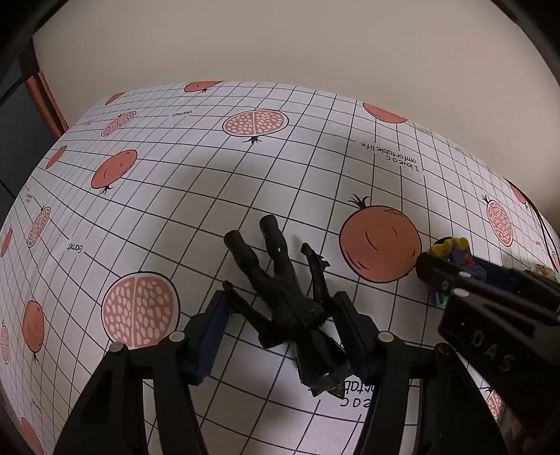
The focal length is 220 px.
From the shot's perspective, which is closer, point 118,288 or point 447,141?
point 118,288

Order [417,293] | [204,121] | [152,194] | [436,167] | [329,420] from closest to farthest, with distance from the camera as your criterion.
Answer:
[329,420] → [417,293] → [152,194] → [436,167] → [204,121]

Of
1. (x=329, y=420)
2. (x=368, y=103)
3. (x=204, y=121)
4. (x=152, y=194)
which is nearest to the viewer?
(x=329, y=420)

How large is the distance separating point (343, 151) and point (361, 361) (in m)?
0.180

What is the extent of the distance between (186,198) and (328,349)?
0.149 meters

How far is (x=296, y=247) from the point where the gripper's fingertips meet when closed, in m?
0.034

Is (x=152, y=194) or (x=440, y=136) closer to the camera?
(x=152, y=194)

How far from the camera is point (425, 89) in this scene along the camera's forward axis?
0.656ft

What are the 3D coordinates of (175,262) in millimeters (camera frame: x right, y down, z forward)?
(-72, 15, 136)

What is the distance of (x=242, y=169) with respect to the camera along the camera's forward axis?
0.175m

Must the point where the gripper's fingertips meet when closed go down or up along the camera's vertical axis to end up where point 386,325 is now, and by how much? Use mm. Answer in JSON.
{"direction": "down", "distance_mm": 19}

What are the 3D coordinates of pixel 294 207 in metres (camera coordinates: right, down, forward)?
(0.011, -0.024, 0.156)

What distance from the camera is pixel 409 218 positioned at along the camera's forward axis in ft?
0.504

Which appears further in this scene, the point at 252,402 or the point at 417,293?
the point at 417,293

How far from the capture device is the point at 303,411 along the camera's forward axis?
0.094m

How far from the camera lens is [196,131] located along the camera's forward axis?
206 mm

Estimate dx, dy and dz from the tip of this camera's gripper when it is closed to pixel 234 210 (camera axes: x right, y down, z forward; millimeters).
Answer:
(-33, -57, 25)

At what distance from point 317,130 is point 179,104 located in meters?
0.210

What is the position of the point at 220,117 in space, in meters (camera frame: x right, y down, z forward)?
(-0.069, -0.147, 0.218)

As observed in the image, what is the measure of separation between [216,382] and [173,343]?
54mm

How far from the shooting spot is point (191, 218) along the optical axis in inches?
6.01

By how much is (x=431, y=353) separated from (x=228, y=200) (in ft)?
0.525

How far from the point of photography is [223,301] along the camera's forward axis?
0.103m

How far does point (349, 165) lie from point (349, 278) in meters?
0.105

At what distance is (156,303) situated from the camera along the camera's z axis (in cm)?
12.2

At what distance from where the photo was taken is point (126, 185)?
0.172 meters

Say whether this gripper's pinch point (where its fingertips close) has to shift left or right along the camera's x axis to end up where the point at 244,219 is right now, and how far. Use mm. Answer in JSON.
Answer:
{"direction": "left", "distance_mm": 25}
